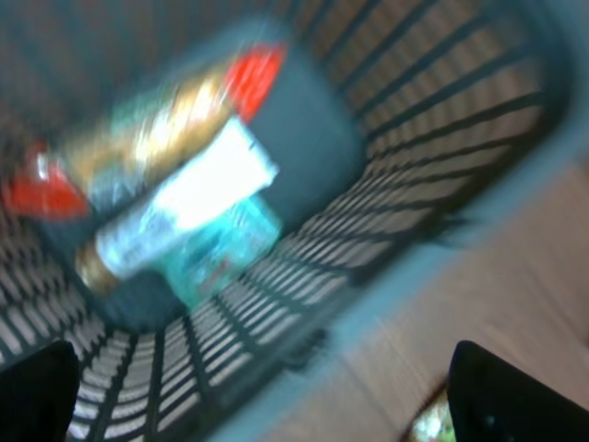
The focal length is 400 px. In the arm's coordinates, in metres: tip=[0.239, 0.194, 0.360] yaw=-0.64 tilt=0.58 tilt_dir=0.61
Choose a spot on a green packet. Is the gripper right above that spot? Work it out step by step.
Green packet: pixel (204, 263)
Spot straight below the gripper: (191, 281)
Offset right in the image ~ 0.012 m
Offset up in the image ~ 0.019 m
Image right, in the arm's axes = (cos(yaw), sin(yaw)) = (cos(-0.64), sin(-0.64)) = (0.802, -0.597)
Image up, in the arm's axes = (-sin(yaw), cos(yaw)) = (0.597, 0.802)
Move = offset right * image right + offset up * image up = 0.012 * (0.802, -0.597) + 0.019 * (0.597, 0.802) = (0.021, 0.008) m
Target = tip + move = (0.239, 0.194) + (0.021, 0.008) = (0.260, 0.202) m
Distance to move = sqrt(0.021**2 + 0.008**2) = 0.022 m
Lined up (within 0.02 m)? 0.022 >= 0.02, so no
